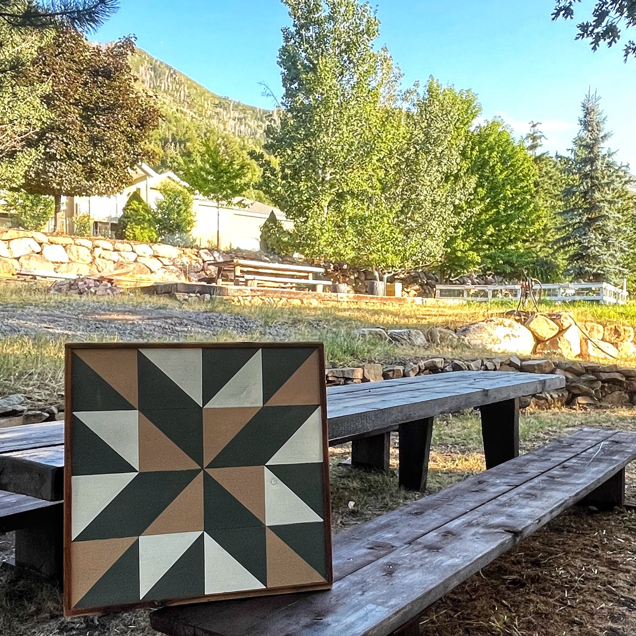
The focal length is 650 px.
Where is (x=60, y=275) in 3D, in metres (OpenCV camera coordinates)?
(-5.56, -0.92, 14.48)

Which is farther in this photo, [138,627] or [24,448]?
[138,627]

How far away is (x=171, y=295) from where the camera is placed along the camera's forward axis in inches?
443

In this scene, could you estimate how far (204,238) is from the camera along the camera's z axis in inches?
1263

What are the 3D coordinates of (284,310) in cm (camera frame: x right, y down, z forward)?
(-48, -11, 963)

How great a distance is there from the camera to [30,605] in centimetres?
233

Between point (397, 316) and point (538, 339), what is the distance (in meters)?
2.20

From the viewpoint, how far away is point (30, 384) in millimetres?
4097

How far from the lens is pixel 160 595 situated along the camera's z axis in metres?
1.32

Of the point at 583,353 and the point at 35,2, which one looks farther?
the point at 583,353

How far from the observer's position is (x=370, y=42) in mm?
17722

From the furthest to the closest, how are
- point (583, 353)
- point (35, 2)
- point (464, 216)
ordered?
1. point (464, 216)
2. point (583, 353)
3. point (35, 2)

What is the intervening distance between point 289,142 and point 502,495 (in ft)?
53.0

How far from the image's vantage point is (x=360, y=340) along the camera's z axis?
287 inches

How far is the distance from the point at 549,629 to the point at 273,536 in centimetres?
122

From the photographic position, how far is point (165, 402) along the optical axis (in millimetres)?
1374

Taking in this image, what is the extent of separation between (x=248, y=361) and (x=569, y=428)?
4959 mm

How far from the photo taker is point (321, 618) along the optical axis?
1266 millimetres

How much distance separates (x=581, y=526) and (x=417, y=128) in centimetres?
1760

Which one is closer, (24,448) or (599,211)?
(24,448)

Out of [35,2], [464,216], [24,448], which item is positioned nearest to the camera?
[24,448]

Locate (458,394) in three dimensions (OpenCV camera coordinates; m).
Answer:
(0.67, 0.36, 3.01)

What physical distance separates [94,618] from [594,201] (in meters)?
20.3
